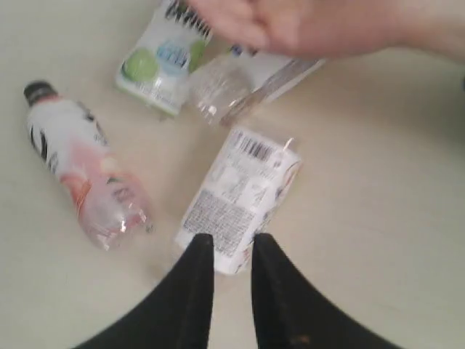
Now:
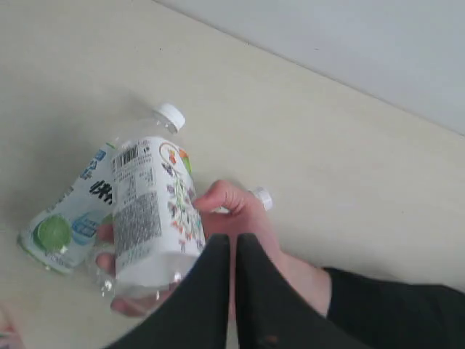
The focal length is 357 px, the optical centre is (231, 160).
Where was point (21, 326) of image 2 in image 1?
[143, 185]
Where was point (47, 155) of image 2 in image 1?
[131, 19]
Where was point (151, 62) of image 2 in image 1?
out of view
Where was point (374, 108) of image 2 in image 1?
out of view
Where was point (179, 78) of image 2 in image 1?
out of view
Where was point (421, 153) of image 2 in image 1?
out of view
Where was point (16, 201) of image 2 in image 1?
[113, 71]
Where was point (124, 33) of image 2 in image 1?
out of view
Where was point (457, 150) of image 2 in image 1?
out of view
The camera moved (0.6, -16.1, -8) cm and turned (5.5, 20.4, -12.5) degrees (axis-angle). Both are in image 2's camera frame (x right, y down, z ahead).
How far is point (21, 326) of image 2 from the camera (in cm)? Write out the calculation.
Match in image 1: (143, 185)
Lens distortion: small
Corrected for the turn = (143, 185) rotated by (-5.5, -20.4, 12.5) degrees = (-21, 188)
Shift in y = 188 - 326 = -138 px
Pixels from centre = 188 - 160 = 28 px
Depth = (focal length · move down - pixels from centre · move ahead) / shift = (357 · (-16.1) - 28 · (-8)) / (-138) = (-5747.7 - (-224)) / (-138) = -5523.7 / (-138) = 40.0 cm
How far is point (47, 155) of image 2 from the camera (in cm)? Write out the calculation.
Match in image 1: (131, 19)
Lens distortion: small
Corrected for the turn = (131, 19) rotated by (-5.5, -20.4, 12.5) degrees = (17, 3)
Shift in y = 3 - 155 = -152 px
Pixels from centre = 3 - 160 = -157 px
Depth = (focal length · move down - pixels from centre · move ahead) / shift = (357 · (-16.1) - (-157) · (-8)) / (-152) = (-5747.7 - 1256) / (-152) = -7003.7 / (-152) = 46.1 cm
